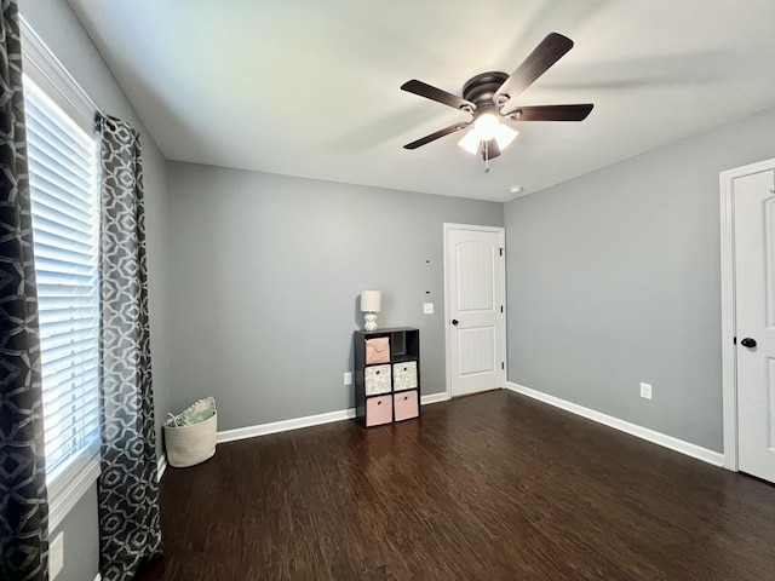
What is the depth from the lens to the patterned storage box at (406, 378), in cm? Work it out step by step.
Edge pixels: (405, 361), (405, 390)
Actual size across the line of sight ≈ 30.3 cm
Size in pixels = 390 - 361 = 29 px
Focal length ≈ 320 px
Depth = focal length * actual size / size in pixels = 320 * 30.3 / 29 = 334.3 cm
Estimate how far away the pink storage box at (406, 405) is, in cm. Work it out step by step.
Edge pixels: (406, 391), (406, 420)
Actual size across the line of sight ≈ 30.5 cm
Size in pixels = 420 - 391 = 29 px
Depth = focal length * actual size / size in pixels = 320 * 30.5 / 29 = 336.6 cm
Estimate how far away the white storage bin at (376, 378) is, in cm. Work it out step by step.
Edge pixels: (378, 365), (378, 394)
Actual size across the line of sight ≈ 29.9 cm
Size in pixels = 394 - 365 = 29 px
Depth = focal length * actual size / size in pixels = 320 * 29.9 / 29 = 329.9 cm
